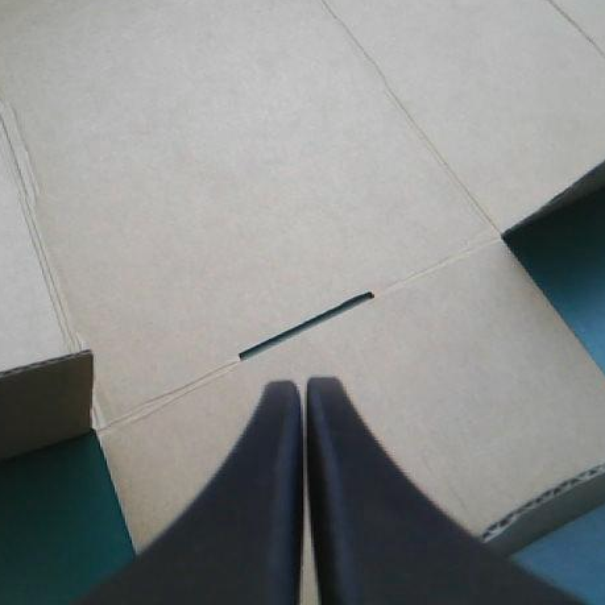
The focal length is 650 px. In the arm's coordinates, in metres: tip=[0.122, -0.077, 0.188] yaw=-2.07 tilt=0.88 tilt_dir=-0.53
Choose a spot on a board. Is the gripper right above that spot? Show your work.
Board: pixel (207, 170)
Spot straight below the gripper: (294, 517)
Error right in the picture ≈ -0.033 m
Error up in the picture ≈ 0.138 m
Picture right, in the arm's axes = (cos(yaw), sin(yaw)) = (cos(-2.07), sin(-2.07)) = (-0.479, -0.878)
Picture up, in the arm's axes = (-sin(yaw), cos(yaw)) = (0.878, -0.479)
Move = error right * picture right + error up * picture up = -0.033 * (-0.479, -0.878) + 0.138 * (0.878, -0.479) = (0.137, -0.037) m
Target = tip + move = (0.122, -0.077) + (0.137, -0.037) = (0.259, -0.114) m
Length of the move = sqrt(0.137^2 + (-0.037)^2) = 0.142 m
Lined up (within 0.02 m)? 0.142 >= 0.02, so no
